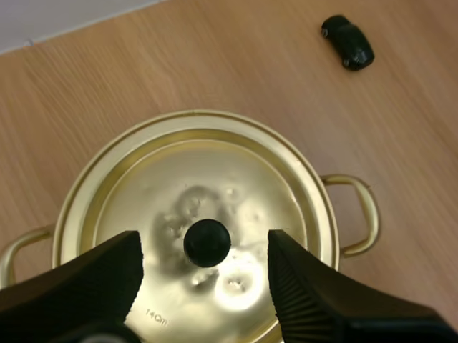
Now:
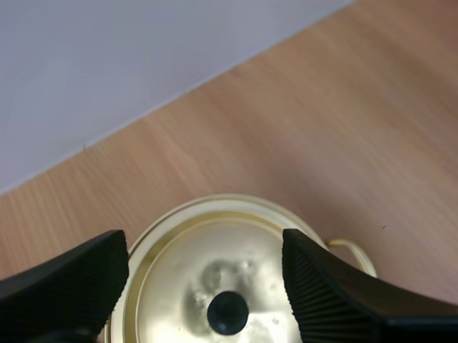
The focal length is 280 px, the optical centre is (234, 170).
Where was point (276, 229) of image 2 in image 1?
[268, 158]
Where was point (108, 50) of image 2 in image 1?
out of view
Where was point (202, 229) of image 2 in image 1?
[181, 149]
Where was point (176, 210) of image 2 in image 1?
[151, 122]
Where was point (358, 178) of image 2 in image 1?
[351, 122]
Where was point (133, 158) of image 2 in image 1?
[97, 66]
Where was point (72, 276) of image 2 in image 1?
on the gripper
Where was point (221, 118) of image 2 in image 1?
[208, 35]
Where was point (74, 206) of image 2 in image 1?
[18, 115]
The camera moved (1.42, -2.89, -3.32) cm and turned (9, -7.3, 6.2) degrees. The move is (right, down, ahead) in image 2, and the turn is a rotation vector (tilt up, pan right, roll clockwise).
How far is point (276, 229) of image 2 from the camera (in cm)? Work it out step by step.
Same point in image 1: (268, 158)
Lens distortion: small
Without the rotation = (268, 158) rotated by (-9, 7.3, -6.2) degrees = (306, 197)
Shift in y = 197 - 229 = -32 px
Pixels from centre = 197 - 170 = 27 px
Depth = (focal length * move down - pixels from centre * move ahead) / shift = (280 * (-2.89) - 27 * (-3.32)) / (-32) = (-809.2 - (-89.64)) / (-32) = -719.56 / (-32) = 22.5 cm
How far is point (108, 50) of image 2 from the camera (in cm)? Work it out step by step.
Same point in image 1: out of view, so can't triangulate
Depth ≈ 24.8 cm
